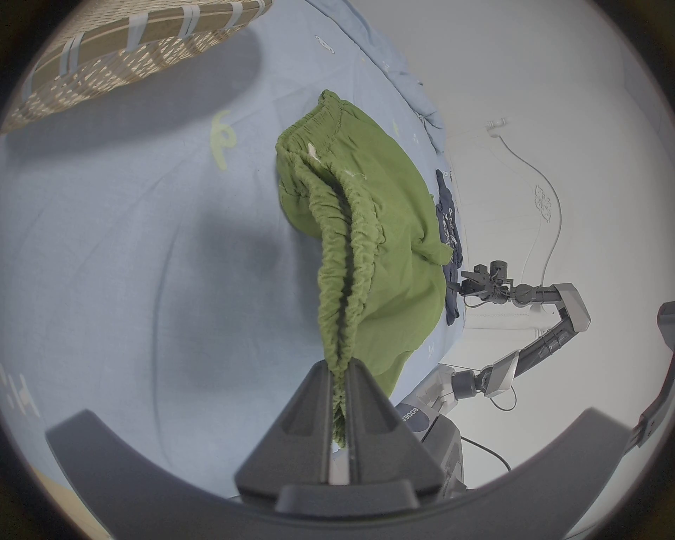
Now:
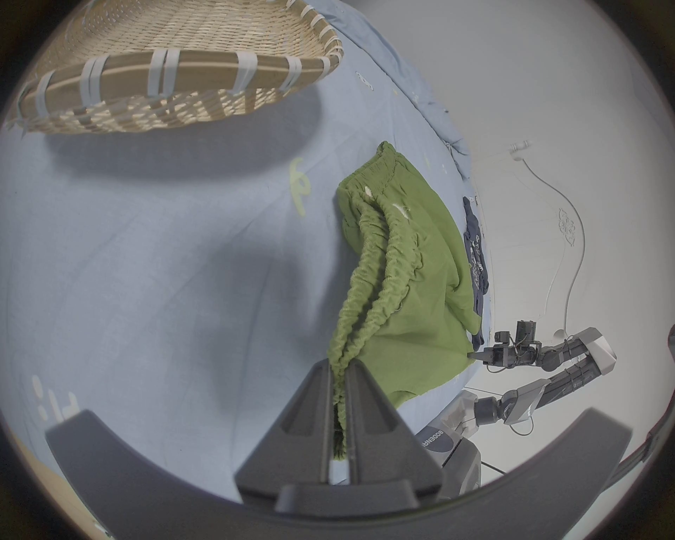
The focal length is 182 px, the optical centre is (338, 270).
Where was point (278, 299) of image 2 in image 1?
[188, 262]
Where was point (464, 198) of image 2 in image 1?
[437, 171]
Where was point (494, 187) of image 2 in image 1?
[469, 163]
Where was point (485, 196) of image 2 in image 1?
[460, 172]
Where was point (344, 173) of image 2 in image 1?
[281, 126]
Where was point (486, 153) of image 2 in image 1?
[462, 129]
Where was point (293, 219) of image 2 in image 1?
[210, 173]
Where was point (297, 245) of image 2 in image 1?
[214, 201]
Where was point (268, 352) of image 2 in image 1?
[180, 324]
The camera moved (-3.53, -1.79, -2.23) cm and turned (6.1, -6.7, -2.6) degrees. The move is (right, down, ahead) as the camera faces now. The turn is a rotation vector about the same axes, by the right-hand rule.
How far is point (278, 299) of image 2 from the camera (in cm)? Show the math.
Same point in image 1: (188, 262)
Lens distortion: too large to triangulate
Depth ~ 11.9 cm
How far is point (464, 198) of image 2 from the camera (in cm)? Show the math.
Same point in image 1: (437, 171)
Lens distortion: too large to triangulate
Depth ~ 66.9 cm
